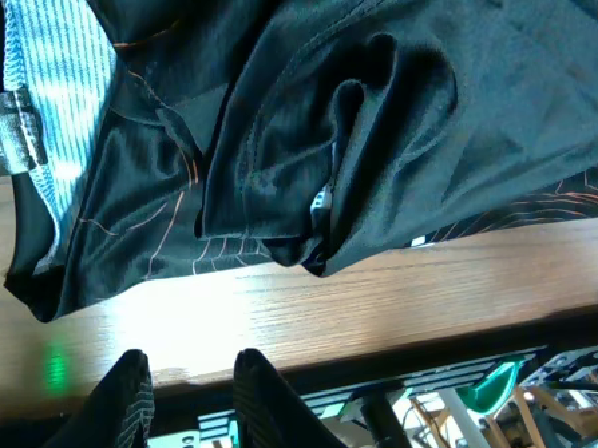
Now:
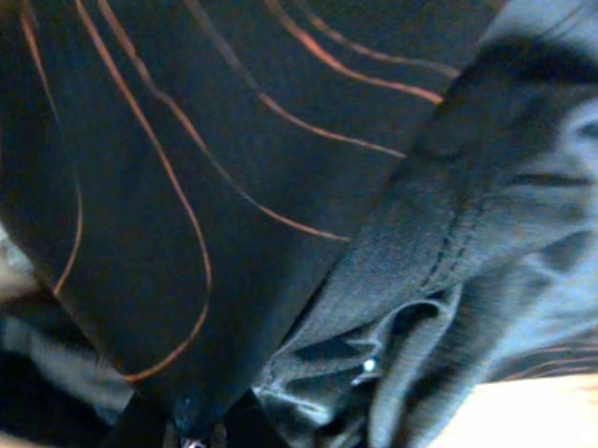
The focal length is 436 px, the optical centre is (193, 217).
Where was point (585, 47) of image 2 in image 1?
out of view
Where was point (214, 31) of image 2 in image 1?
out of view
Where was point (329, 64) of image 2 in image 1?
out of view
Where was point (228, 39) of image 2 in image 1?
out of view
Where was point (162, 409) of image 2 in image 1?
on the gripper
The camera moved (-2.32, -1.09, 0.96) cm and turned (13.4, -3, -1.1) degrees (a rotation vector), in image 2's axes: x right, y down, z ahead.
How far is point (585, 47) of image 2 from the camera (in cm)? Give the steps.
Same point in image 1: out of view, so can't triangulate
Depth ~ 12.8 cm
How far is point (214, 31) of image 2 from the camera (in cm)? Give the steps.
Same point in image 1: out of view, so can't triangulate
Depth ~ 10.9 cm
